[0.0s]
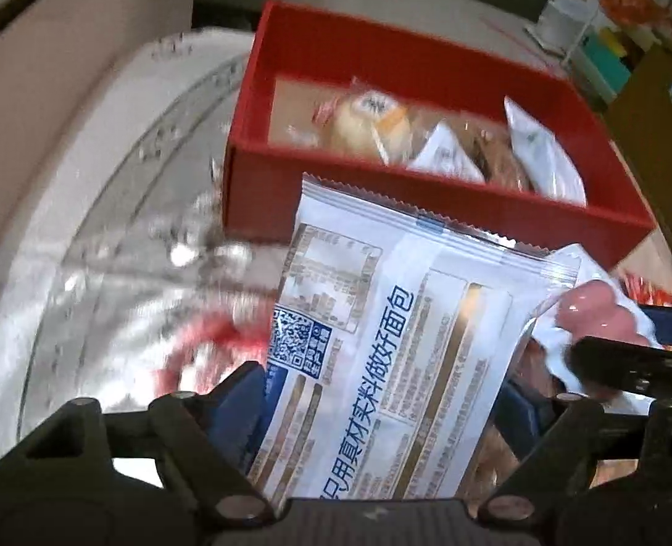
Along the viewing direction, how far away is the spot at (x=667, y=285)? 14.4 inches
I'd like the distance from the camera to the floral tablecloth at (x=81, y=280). 9.6 inches
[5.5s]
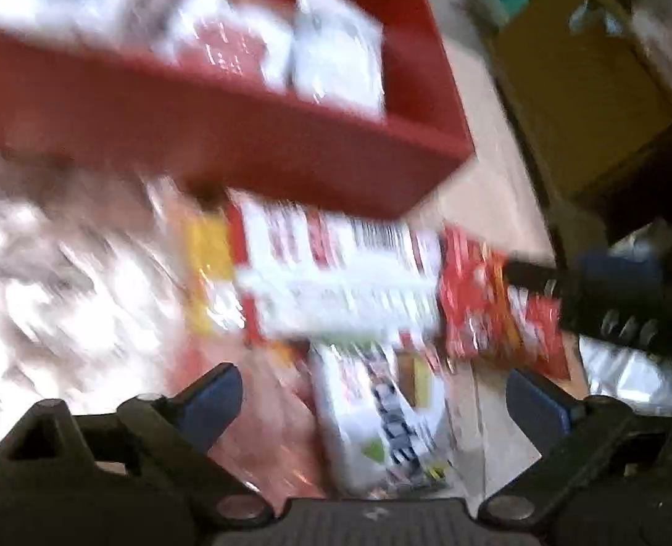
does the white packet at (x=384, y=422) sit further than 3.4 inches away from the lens yes
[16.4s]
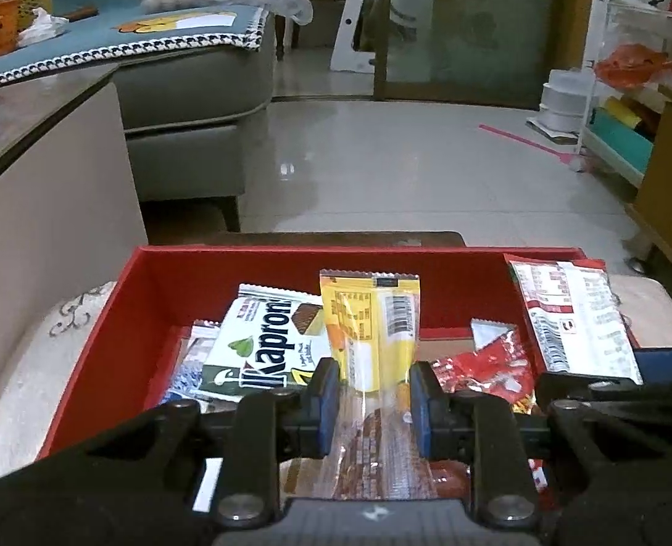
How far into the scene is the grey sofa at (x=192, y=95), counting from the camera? 26.0 inches
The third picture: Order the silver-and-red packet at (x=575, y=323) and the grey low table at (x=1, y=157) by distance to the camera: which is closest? the silver-and-red packet
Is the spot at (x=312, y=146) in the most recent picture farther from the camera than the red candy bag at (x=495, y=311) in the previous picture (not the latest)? yes
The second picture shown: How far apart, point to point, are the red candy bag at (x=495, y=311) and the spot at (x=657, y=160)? 21.3 inches
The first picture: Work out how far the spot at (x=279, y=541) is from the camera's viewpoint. 2.1 inches
